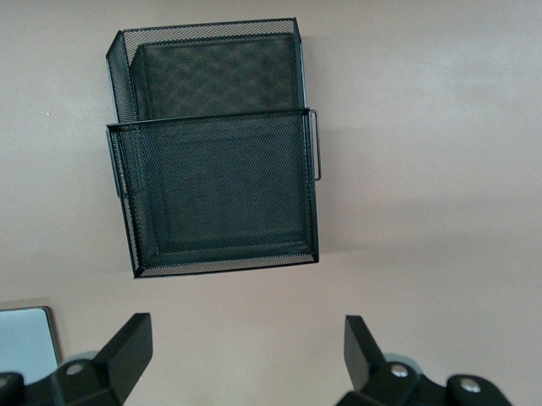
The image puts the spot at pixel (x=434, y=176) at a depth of 22.5 inches.
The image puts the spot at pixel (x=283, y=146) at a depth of 21.5 inches.
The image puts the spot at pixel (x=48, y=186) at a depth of 21.8 inches.
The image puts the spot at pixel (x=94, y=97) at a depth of 20.9 inches.
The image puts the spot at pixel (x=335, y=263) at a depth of 23.4 inches.
